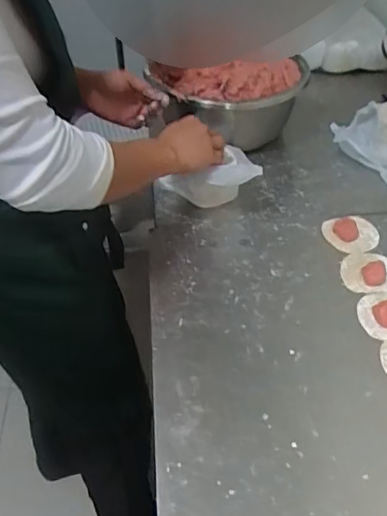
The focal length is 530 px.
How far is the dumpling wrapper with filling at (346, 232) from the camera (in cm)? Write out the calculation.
Opposite edges: (324, 237), (378, 232)
Physical size: about 8.2 cm
Apparent size = sqrt((378 - 324)^2 + (237 - 232)^2) = 54 px
Distance from the camera = focal length * physical size / apparent size = 530 * 8.2 / 54 = 80.5 cm
